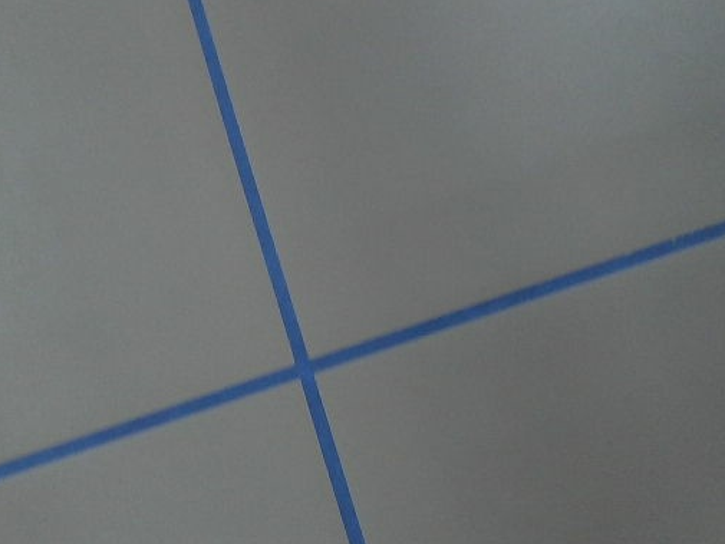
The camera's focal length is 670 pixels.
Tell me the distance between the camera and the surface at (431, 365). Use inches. 17.0
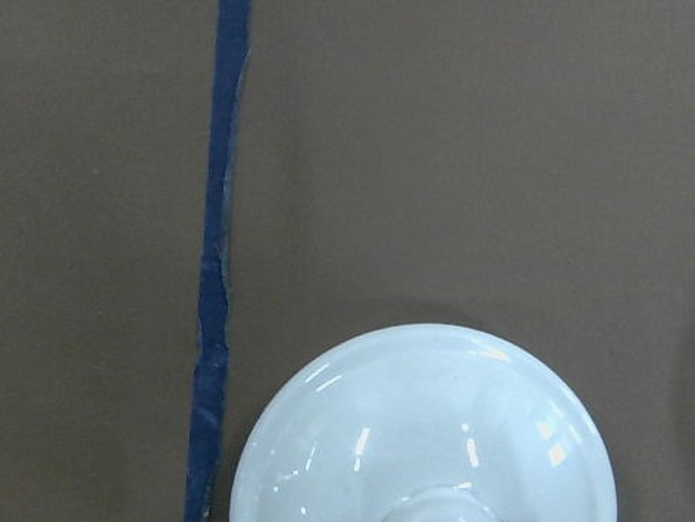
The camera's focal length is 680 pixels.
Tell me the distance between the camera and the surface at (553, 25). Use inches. 8.0
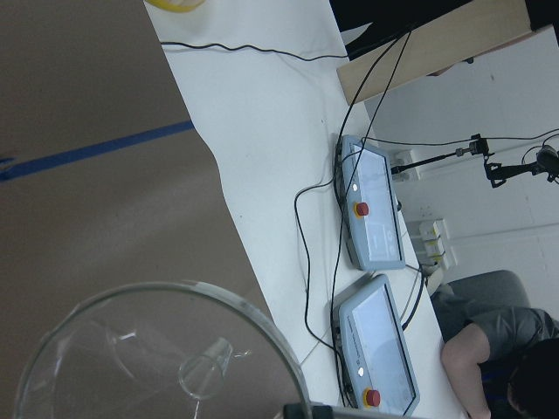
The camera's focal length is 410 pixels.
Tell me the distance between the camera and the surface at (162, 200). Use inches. 16.1
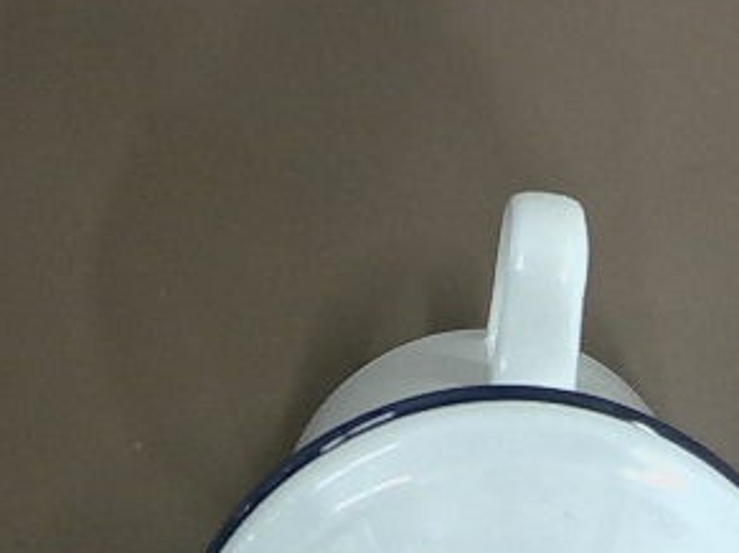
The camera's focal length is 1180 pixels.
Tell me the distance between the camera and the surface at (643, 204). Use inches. 10.7
